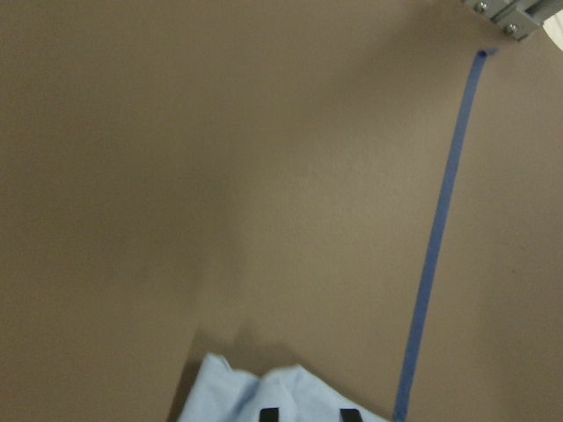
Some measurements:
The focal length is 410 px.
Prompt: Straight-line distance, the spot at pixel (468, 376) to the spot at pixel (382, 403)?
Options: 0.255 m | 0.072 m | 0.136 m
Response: 0.072 m

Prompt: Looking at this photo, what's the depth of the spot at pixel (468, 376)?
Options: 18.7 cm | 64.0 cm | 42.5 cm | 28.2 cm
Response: 28.2 cm

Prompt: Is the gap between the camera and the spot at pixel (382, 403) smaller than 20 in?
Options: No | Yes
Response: Yes

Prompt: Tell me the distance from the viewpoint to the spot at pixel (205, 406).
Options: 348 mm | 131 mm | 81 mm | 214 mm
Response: 214 mm

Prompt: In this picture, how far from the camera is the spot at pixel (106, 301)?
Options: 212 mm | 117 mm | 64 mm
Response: 212 mm

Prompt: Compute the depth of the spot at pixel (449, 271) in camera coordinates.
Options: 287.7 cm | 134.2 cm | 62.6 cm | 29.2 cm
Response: 29.2 cm

